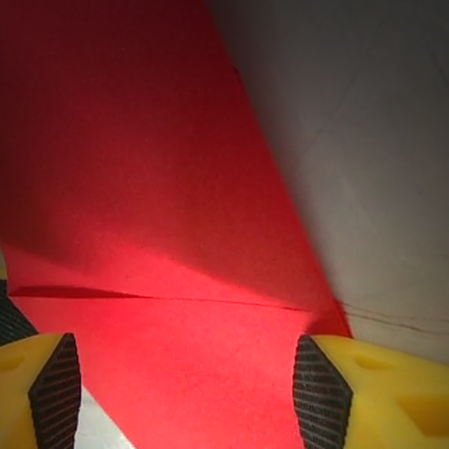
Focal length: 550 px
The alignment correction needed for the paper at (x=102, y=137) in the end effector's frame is 16 mm to the left and 30 mm up.
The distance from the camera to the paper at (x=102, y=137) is 102 mm.
